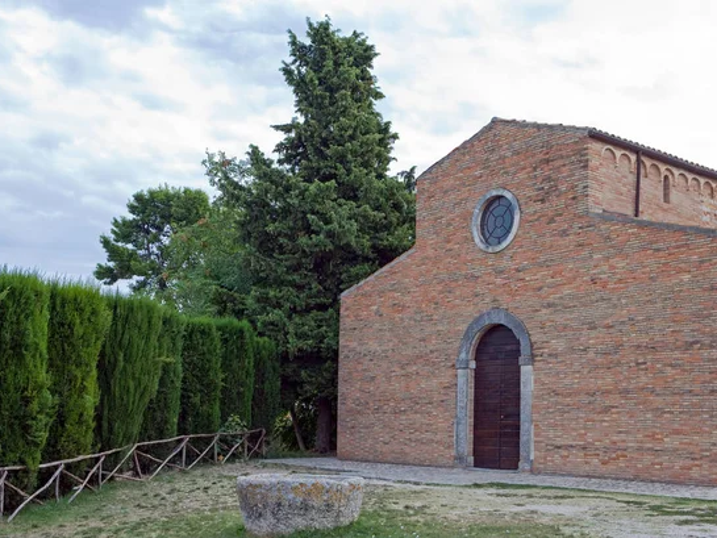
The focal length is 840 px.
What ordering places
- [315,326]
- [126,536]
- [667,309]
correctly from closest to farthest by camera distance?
[126,536]
[667,309]
[315,326]

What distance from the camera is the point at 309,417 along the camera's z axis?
26732 millimetres

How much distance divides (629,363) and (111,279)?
38488mm

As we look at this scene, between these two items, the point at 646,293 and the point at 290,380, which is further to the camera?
the point at 290,380

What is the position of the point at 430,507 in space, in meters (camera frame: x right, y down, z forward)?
(1.02, 3.36, 11.80)

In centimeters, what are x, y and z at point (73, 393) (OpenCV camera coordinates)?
(-458, 200, 1334)

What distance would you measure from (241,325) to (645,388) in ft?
33.5

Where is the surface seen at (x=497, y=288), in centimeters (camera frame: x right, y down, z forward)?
(310, 44, 1862)

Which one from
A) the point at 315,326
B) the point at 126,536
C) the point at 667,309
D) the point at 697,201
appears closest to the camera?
the point at 126,536

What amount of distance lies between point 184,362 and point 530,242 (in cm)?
826

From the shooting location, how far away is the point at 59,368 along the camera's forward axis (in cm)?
1320

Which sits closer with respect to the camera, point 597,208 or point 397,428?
point 597,208

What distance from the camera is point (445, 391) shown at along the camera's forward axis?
1958cm

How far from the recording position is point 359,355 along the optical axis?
2175 centimetres

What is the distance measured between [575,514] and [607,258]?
22.6 feet

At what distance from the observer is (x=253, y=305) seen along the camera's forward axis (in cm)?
2351

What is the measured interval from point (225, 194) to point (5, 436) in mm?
14793

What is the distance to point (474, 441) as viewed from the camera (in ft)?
62.4

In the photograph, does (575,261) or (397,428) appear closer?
(575,261)

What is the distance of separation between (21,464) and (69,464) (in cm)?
169

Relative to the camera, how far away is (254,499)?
938cm

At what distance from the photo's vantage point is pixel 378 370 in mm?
21227

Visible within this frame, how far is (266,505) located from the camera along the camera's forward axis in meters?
9.31
